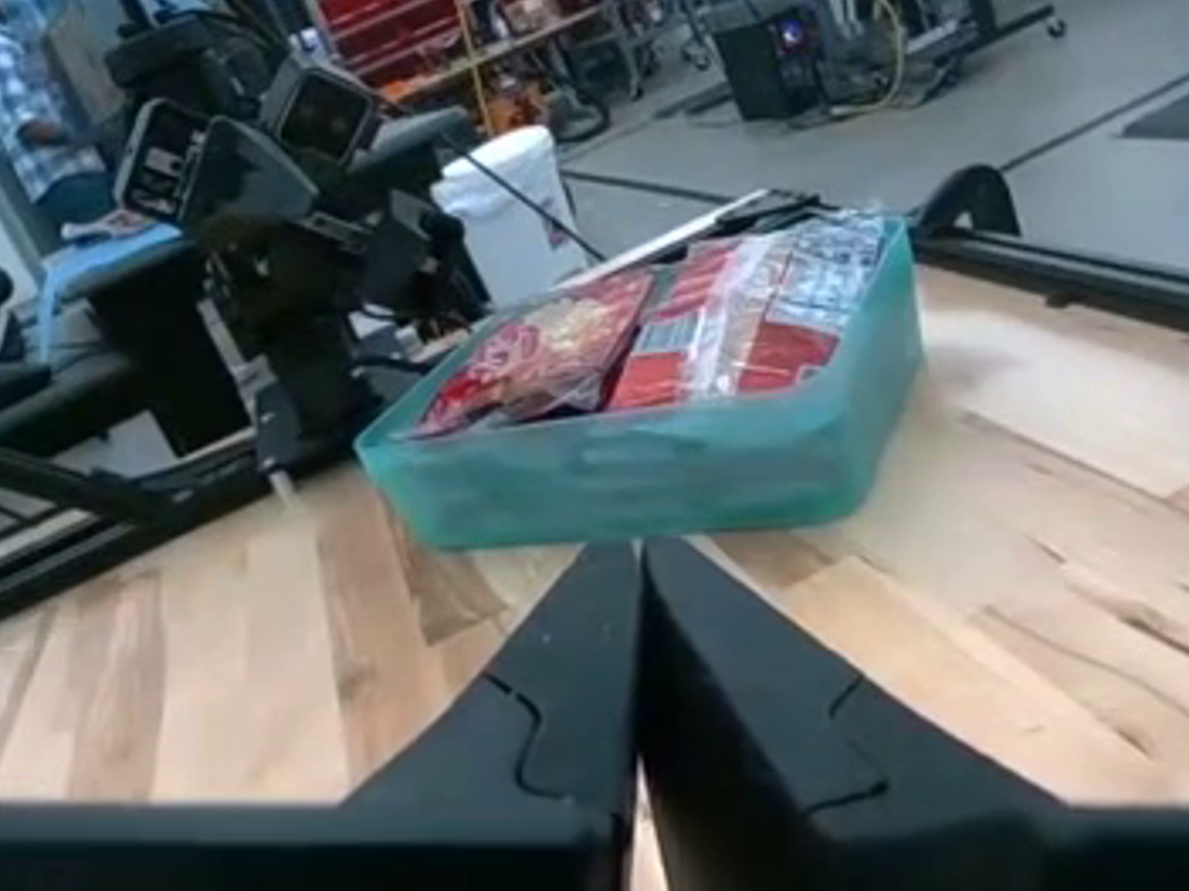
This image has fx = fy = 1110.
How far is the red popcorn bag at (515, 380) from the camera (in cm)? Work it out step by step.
True size ≈ 11.1 cm
Edge pixels: (426, 420), (633, 328)
Apparent size = √((633 - 426)² + (420 - 328)²) = 227 px
Distance from the camera = focal length × true size / apparent size = 1110 × 11.1 / 227 = 54.3 cm
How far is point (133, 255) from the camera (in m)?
1.06
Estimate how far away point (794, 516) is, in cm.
46.2
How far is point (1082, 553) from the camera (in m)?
0.38
